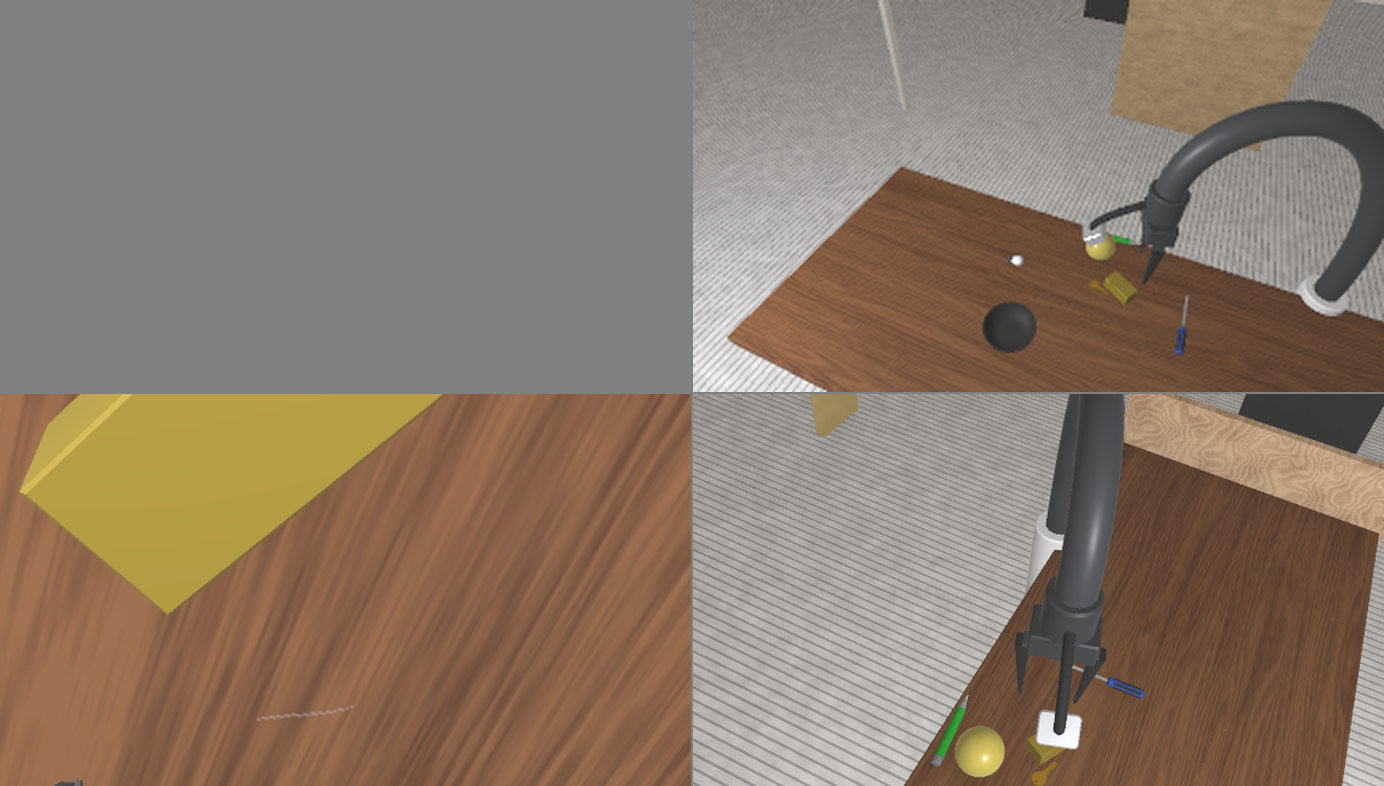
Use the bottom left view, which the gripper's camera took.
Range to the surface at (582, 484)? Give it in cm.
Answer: 19.3 cm
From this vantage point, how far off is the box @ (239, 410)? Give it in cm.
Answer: 15.0 cm
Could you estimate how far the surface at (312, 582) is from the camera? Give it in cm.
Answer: 20.1 cm
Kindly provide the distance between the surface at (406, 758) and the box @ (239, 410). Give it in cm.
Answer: 10.6 cm
